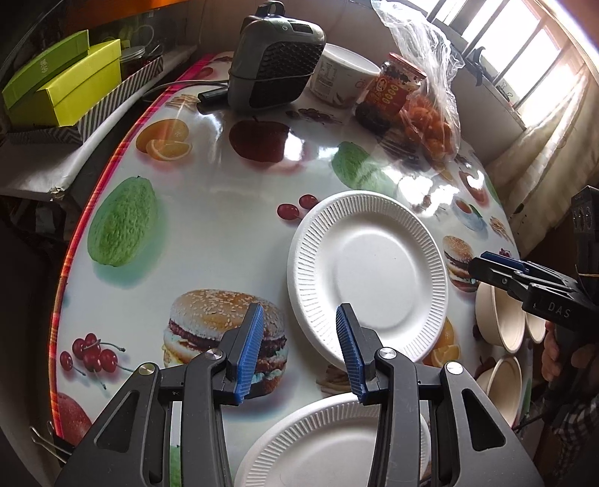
Depth to the point at (x=269, y=68), please. No need to be exact. Answer: About 19 centimetres.
What's the camera's distance to the point at (x=306, y=272)? No need to be exact. Answer: It's roughly 18 centimetres from the lens.
Estimate depth: the point at (x=125, y=286). No need to be exact. Answer: That's 14 centimetres.
How much is the distance from the point at (x=160, y=155) to the point at (x=125, y=286)? No need to be exact. Answer: Just about 14 centimetres.
